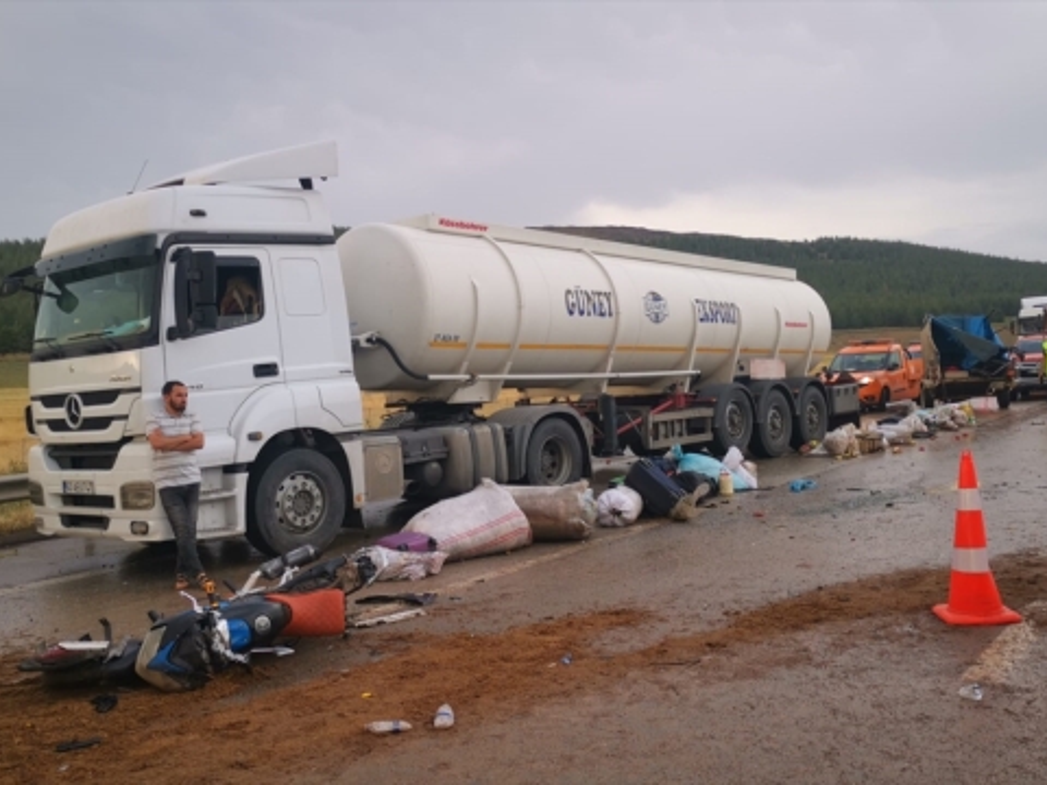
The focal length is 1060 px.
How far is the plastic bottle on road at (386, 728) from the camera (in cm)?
441.0
